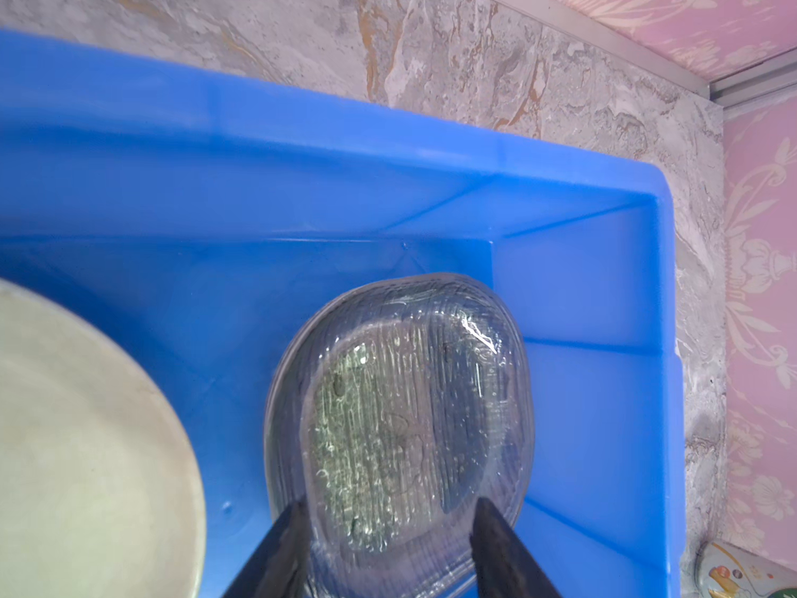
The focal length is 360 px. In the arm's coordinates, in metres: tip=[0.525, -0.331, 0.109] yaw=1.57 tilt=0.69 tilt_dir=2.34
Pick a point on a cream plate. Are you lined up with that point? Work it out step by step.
Cream plate: pixel (46, 493)
Where the gripper would land if lowered vertically: (307, 443)
Offset right in the picture ≈ -0.080 m
Offset up in the picture ≈ 0.003 m
Picture right, in the arm's axes = (cos(yaw), sin(yaw)) = (cos(1.57), sin(1.57)) = (0.001, 1.000)
Picture up, in the arm's axes = (-sin(yaw), cos(yaw)) = (-1.000, 0.001)
Move = offset right · picture right + offset up · picture up = -0.080 · (0.001, 1.000) + 0.003 · (-1.000, 0.001) = (-0.003, -0.080) m
Goal = tip + move = (0.525, -0.331) + (-0.003, -0.080) = (0.522, -0.411) m
Length of the move = √((-0.003)² + (-0.080)²) = 0.080 m
Lined up (within 0.02 m)? 0.080 ≥ 0.02, so no
